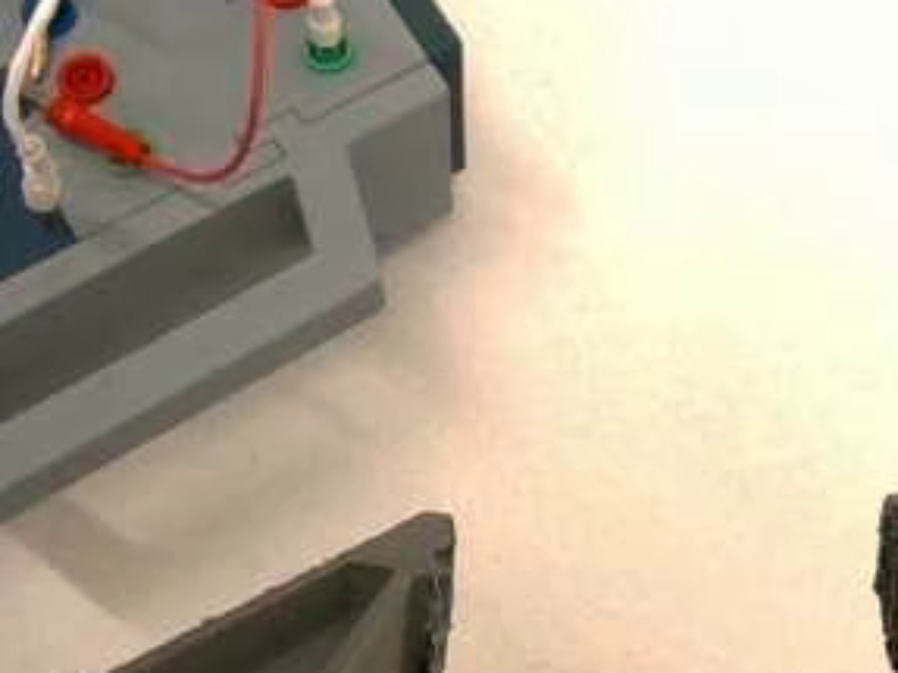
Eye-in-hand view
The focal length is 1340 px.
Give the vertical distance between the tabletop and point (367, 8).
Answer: 8.6 centimeters
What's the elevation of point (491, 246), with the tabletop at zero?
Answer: 0.0 centimeters
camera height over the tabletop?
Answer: 39.1 centimeters
